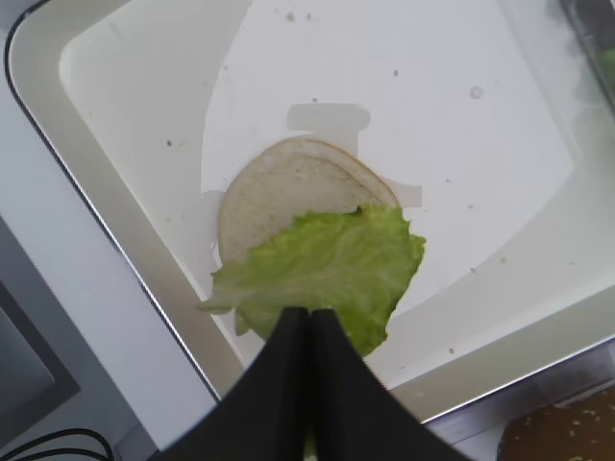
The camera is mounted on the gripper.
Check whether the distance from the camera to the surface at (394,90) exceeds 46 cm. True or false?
false
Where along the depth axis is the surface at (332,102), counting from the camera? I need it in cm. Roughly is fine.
The depth is 23 cm.
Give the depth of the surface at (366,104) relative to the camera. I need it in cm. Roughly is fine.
Roughly 22 cm from the viewpoint.
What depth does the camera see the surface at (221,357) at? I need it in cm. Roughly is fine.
Maybe 25 cm.
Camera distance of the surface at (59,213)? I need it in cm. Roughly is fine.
Depth: 24 cm.
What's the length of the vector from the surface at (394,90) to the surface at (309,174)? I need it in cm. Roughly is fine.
Roughly 6 cm in a straight line.
